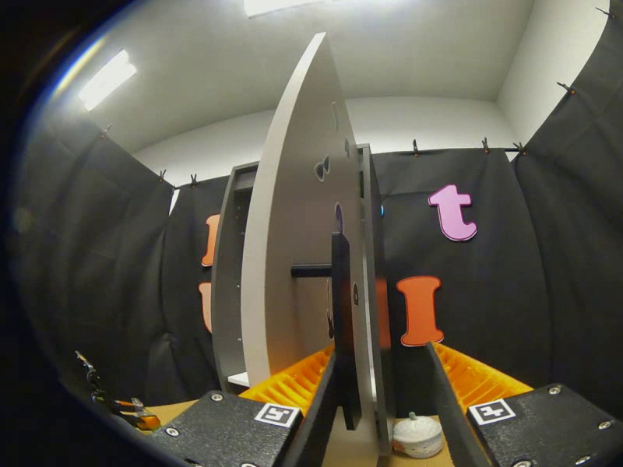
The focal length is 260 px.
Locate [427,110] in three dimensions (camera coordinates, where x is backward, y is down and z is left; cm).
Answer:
(-193.2, -137.7, -102.9)

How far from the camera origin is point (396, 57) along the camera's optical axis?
1.59 m

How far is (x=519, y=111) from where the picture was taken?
1382mm

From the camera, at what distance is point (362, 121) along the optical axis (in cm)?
206.1

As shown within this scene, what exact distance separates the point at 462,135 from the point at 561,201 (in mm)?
1405

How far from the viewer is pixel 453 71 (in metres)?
1.61

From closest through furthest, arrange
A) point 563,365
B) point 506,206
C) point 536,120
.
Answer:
point 563,365 → point 506,206 → point 536,120

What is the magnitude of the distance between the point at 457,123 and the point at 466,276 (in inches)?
70.59

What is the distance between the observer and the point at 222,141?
220.5 centimetres

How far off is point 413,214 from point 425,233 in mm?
121

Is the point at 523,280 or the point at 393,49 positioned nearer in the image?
the point at 523,280

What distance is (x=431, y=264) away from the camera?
94.5 centimetres

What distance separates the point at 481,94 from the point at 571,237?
2222 millimetres

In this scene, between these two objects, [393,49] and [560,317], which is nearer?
[560,317]

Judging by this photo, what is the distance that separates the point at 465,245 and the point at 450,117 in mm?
1725

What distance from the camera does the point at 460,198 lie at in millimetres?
1010

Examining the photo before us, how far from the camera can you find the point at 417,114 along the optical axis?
1943 mm

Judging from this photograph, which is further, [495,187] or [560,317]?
[495,187]

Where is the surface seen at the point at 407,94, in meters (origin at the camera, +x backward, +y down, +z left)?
(-2.035, -1.634, -0.873)

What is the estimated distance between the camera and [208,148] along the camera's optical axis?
2219 millimetres

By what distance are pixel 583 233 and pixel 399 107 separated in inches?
82.10

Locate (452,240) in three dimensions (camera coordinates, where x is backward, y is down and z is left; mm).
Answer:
(-948, 39, -603)

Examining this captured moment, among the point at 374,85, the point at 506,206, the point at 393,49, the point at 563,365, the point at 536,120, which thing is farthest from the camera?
the point at 374,85
